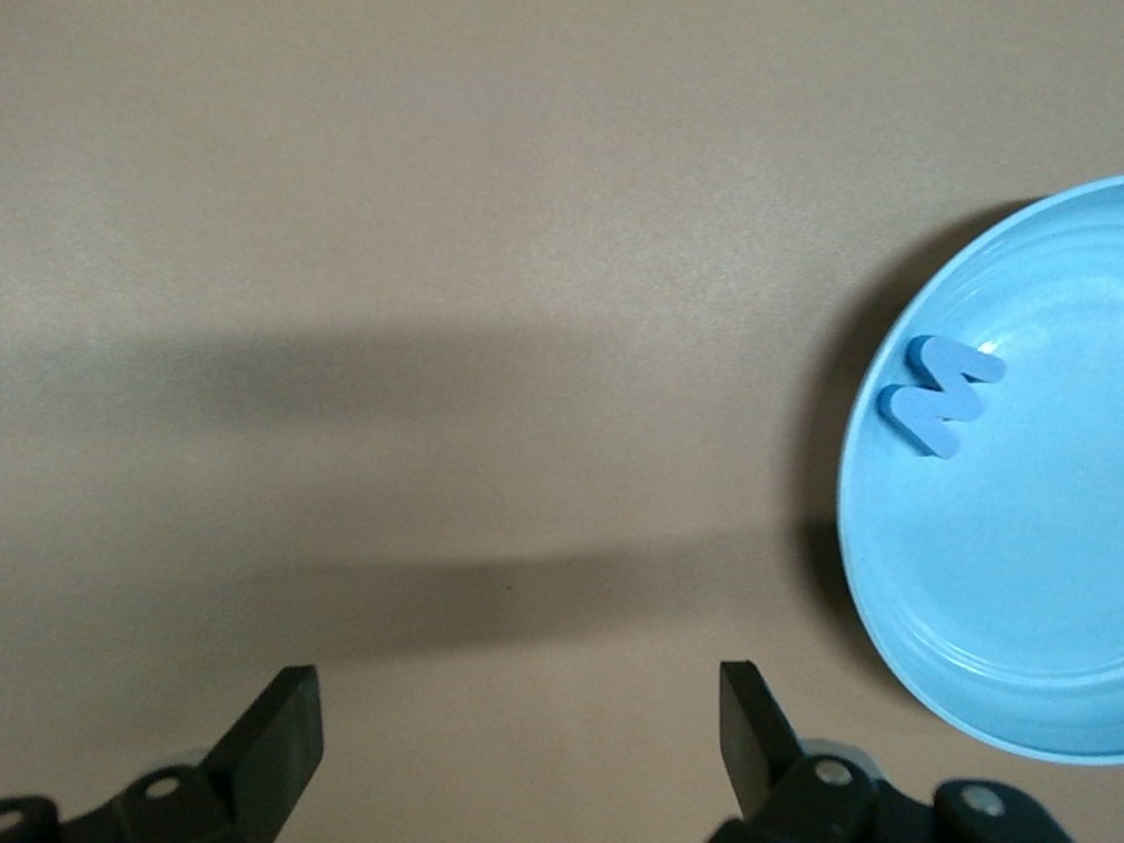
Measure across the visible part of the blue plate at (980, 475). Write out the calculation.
Actual size ≈ 16.7 cm
Opposite edges: (980, 237), (980, 738)
Apparent size = 738 - 237 = 501 px
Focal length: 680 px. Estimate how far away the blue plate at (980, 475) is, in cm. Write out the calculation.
Distance = focal length × actual size / apparent size = 680 × 16.7 / 501 = 22.7 cm
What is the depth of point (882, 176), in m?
0.23
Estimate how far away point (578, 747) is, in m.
0.25
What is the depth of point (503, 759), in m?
0.25
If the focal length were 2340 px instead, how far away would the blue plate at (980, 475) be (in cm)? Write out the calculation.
Distance = focal length × actual size / apparent size = 2340 × 16.7 / 501 = 78.0 cm
